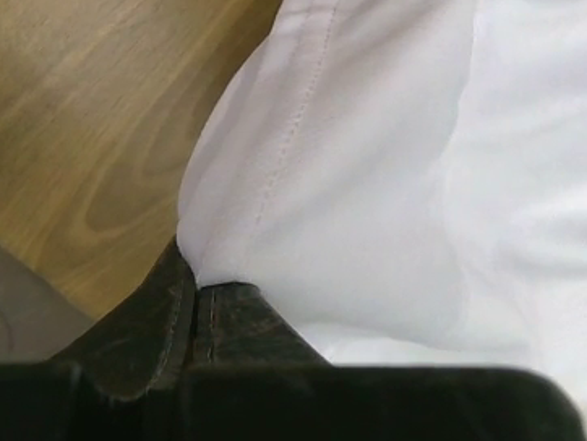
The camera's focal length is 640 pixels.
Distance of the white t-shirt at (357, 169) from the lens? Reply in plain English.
Approximately 21.9 centimeters.
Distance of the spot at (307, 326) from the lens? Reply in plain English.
Approximately 23.1 centimeters.
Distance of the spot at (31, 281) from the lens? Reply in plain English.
Approximately 25.9 centimeters.
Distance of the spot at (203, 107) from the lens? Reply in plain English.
Approximately 23.1 centimeters.
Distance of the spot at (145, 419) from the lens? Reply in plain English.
Approximately 4.7 centimeters.
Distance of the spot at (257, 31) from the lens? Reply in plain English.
Approximately 21.9 centimeters.
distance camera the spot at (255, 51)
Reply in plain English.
21.9 centimeters.
